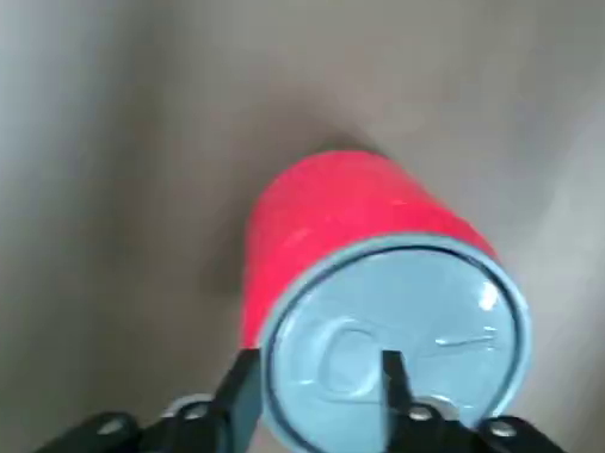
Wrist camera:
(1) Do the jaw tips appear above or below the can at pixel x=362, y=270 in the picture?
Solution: below
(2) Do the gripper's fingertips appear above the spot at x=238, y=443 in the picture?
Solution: yes
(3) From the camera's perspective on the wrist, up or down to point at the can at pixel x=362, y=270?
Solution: up
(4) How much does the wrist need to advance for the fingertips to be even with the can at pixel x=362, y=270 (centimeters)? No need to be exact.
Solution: approximately 9 centimeters
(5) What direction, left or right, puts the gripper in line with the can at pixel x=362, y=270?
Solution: right
